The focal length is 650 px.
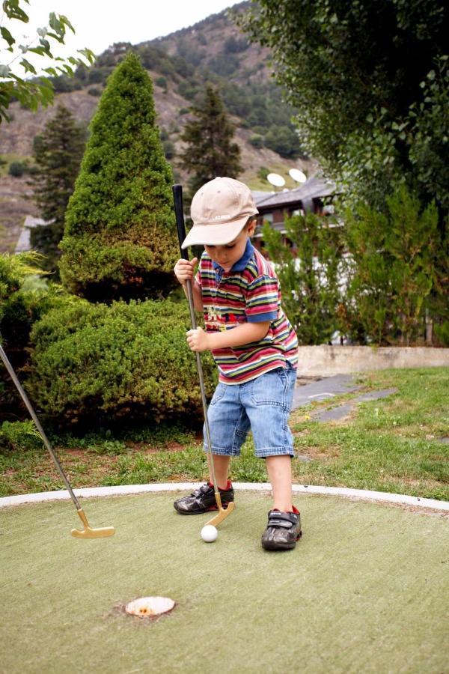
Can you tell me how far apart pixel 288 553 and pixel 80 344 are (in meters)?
2.97

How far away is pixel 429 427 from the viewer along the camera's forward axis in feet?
19.6

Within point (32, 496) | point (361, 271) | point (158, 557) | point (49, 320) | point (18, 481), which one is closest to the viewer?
point (158, 557)

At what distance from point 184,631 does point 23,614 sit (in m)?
0.58

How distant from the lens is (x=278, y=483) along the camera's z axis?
2.93 m

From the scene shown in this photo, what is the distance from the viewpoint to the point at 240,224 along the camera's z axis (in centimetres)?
278

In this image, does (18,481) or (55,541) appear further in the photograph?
(18,481)

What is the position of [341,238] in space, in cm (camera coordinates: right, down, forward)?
(214, -180, 1188)

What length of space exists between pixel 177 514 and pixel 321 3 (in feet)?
31.7

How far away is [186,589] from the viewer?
90.8 inches

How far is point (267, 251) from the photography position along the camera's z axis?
12.5 m

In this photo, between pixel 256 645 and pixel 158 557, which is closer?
pixel 256 645

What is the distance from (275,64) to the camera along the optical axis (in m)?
13.3

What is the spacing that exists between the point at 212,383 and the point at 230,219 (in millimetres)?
2809

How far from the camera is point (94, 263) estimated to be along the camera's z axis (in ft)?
18.7

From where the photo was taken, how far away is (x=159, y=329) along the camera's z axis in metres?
5.48

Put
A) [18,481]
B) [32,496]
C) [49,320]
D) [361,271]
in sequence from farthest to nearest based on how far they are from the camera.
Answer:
1. [361,271]
2. [49,320]
3. [18,481]
4. [32,496]

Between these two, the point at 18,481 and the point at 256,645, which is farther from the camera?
the point at 18,481

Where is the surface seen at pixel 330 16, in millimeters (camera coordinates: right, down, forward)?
(1718, -5192, 10539)

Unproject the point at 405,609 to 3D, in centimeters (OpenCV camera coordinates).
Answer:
(59, 88, 209)

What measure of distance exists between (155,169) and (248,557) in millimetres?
4249

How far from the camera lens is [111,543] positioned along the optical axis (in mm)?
2838

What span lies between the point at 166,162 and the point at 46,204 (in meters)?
33.4
